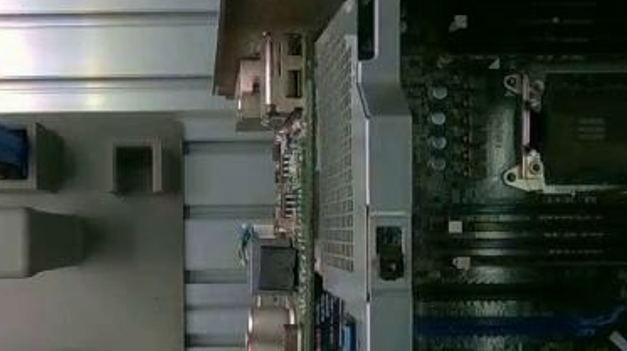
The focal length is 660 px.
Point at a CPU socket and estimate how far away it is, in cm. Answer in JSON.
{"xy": [587, 130], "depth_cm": 38.5}
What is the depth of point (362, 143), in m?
0.248
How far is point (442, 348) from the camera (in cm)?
39.3
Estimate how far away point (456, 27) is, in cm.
37.3
